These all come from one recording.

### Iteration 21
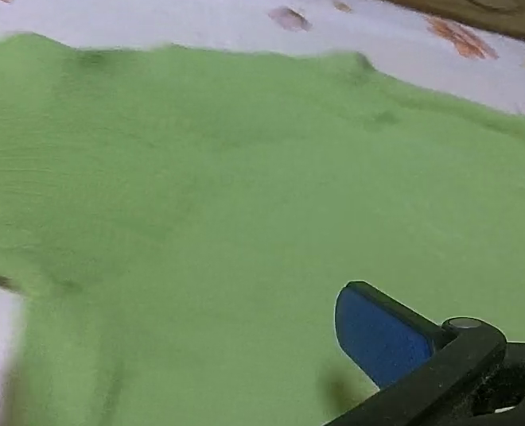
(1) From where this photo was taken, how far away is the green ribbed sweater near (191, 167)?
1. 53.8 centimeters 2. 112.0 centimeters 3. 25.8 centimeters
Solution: 3
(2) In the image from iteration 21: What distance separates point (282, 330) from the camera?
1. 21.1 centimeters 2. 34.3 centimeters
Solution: 1

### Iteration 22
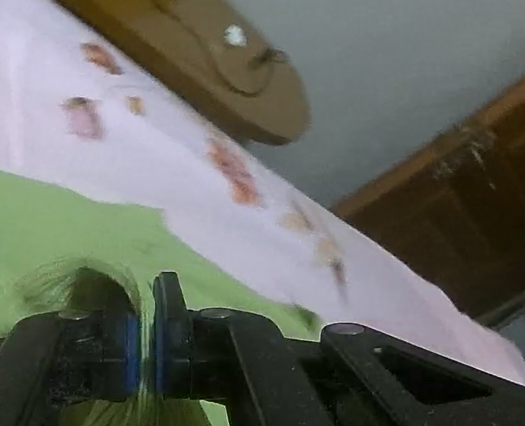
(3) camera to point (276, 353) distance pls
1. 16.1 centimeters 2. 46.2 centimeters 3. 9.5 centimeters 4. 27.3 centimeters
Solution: 3

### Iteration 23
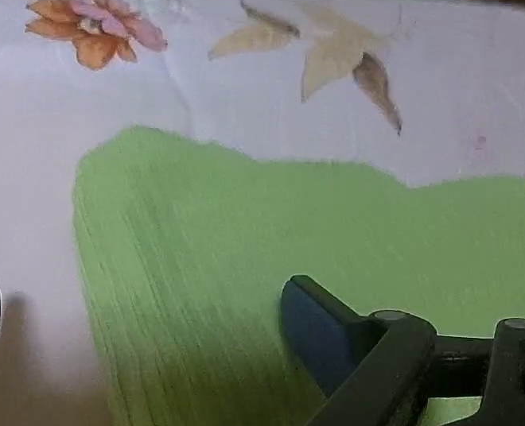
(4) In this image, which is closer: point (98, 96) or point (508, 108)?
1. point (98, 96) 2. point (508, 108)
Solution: 1

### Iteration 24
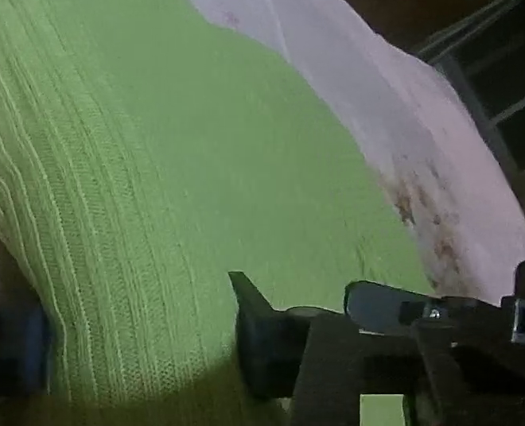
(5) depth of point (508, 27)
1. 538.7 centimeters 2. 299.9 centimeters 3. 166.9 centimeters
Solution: 2
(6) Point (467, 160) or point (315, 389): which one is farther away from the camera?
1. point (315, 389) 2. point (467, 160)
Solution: 2
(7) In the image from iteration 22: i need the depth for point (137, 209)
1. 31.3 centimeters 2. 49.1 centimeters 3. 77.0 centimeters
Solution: 1
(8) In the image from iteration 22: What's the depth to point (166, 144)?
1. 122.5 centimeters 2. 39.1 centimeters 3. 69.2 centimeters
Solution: 2
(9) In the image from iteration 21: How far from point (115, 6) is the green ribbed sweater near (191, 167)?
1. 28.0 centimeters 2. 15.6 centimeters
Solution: 2
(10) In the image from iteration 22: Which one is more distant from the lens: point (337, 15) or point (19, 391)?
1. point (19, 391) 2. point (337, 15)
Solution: 2
